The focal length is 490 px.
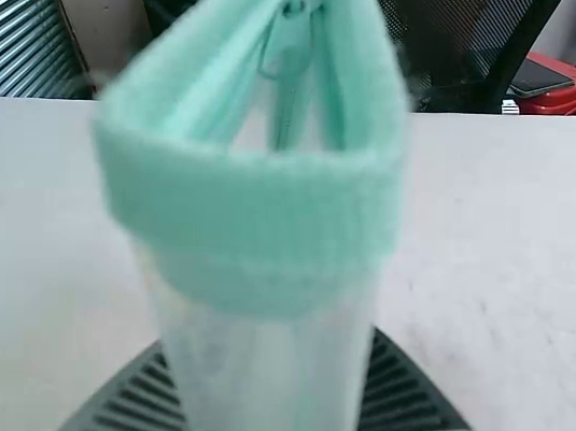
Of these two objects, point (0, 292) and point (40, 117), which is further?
point (40, 117)

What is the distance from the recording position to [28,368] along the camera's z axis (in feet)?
0.858

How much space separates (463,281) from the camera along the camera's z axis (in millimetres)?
316

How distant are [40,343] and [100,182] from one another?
15.1cm

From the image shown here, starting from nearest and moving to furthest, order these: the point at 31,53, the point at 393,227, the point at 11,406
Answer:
the point at 11,406
the point at 393,227
the point at 31,53

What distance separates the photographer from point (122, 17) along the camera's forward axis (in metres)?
1.157

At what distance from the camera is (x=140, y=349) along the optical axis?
272 mm

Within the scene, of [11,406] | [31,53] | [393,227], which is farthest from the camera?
[31,53]

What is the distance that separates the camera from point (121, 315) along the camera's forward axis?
0.948ft

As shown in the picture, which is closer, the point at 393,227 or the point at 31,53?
the point at 393,227

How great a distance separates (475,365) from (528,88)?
1.021 metres

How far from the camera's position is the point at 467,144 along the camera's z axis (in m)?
0.446

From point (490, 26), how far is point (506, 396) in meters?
0.508

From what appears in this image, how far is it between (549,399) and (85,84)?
3.595 ft

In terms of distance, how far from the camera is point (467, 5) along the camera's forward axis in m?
0.581

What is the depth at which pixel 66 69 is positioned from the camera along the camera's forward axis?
1033 millimetres

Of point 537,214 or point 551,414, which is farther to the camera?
point 537,214

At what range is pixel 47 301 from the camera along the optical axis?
0.296 metres

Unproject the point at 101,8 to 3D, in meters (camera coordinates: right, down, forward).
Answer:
(-0.414, -0.461, 1.072)

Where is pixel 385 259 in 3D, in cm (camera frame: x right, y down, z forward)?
(6.5, 2.9, 32.5)

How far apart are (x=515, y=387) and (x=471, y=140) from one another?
0.254 m

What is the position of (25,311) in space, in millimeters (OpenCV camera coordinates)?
(-157, 57, 290)

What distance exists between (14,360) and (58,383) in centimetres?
3.1
